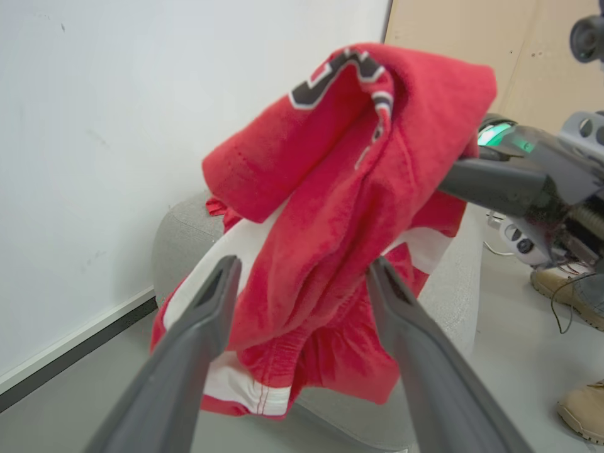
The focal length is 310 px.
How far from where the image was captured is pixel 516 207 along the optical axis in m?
0.143

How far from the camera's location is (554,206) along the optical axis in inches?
5.56

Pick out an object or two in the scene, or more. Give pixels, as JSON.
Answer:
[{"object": "cloth", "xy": [333, 208]}]

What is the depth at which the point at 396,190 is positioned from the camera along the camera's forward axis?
0.317ft

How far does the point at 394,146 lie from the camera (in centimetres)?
9.7
